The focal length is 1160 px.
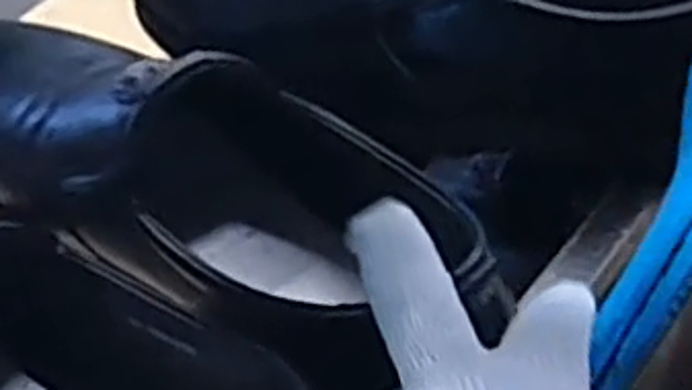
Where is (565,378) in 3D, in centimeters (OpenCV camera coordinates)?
(5.8, 4.9, 30.2)

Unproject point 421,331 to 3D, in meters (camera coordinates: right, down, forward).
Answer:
(0.021, 0.037, 0.312)

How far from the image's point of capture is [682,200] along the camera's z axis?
35.0cm

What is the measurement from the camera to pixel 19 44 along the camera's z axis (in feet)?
1.667

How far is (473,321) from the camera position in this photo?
32.2 cm

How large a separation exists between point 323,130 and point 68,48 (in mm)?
136

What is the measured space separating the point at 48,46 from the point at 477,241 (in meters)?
0.230

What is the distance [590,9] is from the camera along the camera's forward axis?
0.460 meters

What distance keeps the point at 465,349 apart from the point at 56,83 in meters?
0.236

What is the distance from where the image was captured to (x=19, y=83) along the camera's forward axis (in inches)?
19.20

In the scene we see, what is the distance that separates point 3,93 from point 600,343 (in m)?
0.279

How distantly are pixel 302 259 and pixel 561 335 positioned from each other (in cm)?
15.2

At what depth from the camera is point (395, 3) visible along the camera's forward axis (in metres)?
0.478

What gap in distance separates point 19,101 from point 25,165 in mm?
36

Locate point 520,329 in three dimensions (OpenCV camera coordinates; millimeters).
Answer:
(49, 38, 321)

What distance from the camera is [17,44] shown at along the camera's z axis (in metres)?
0.508

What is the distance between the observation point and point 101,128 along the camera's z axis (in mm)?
407

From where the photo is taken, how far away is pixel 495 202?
0.680 m
